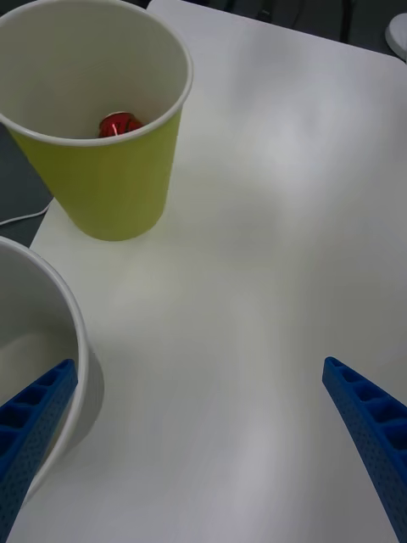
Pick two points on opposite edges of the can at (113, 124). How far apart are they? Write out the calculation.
Real span ≈ 5.3 cm
Endpoints: (99, 127), (137, 120)
Span in the image = √((137 − 99)² + (127 − 120)²) = 39 px
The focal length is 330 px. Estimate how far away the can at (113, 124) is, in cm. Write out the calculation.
Depth = focal length × real span ÷ span in the image = 330 × 5.3 ÷ 39 = 44.8 cm
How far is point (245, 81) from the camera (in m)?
0.69
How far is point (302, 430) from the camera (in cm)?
43.6
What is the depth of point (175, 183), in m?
0.56
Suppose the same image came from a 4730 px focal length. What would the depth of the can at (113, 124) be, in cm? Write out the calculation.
Depth = focal length × real span ÷ span in the image = 4730 × 5.3 ÷ 39 = 642.8 cm
